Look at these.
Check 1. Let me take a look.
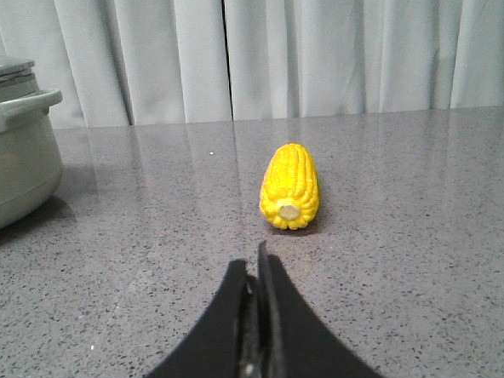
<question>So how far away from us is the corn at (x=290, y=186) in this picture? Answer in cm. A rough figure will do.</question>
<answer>35 cm</answer>
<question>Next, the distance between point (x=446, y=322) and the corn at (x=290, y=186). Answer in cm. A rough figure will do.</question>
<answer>15 cm</answer>
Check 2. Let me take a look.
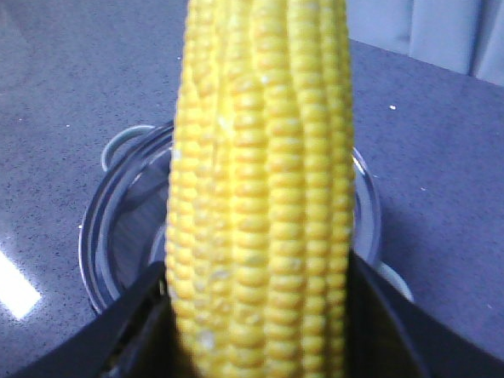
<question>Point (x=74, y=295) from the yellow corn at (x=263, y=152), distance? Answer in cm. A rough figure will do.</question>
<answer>44 cm</answer>
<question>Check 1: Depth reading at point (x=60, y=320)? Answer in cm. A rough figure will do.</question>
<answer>28 cm</answer>
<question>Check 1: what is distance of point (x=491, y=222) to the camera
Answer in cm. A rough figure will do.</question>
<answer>36 cm</answer>
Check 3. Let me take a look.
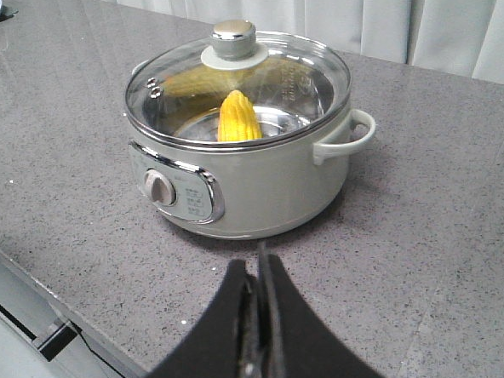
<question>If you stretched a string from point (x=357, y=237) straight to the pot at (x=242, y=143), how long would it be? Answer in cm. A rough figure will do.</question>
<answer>18 cm</answer>
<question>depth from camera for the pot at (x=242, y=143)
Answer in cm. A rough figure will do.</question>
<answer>36 cm</answer>
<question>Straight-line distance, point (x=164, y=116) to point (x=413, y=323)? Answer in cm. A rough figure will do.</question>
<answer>33 cm</answer>
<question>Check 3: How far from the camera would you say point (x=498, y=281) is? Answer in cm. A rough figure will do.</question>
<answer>40 cm</answer>
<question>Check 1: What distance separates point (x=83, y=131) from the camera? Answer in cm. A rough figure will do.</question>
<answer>78 cm</answer>
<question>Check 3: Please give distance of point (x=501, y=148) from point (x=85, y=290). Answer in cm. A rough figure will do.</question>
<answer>53 cm</answer>
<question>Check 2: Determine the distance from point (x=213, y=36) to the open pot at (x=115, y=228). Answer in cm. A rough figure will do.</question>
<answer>29 cm</answer>
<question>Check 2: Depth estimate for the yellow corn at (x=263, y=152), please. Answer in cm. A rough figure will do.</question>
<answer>9 cm</answer>
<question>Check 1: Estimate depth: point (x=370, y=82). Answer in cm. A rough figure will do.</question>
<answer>75 cm</answer>
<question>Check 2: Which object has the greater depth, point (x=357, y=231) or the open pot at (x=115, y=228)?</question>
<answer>the open pot at (x=115, y=228)</answer>
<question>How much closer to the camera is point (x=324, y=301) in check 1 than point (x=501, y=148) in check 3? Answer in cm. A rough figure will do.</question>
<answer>27 cm</answer>
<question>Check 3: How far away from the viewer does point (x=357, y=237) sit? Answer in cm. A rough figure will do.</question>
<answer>45 cm</answer>
